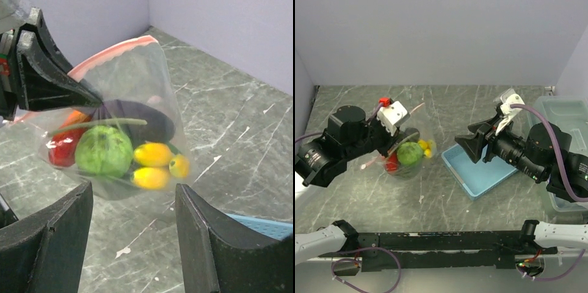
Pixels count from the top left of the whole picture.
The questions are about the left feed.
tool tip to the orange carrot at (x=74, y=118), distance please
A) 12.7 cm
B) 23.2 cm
B
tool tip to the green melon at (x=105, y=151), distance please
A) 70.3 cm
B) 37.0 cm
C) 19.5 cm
C
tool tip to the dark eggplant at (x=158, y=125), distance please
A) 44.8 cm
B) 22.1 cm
B
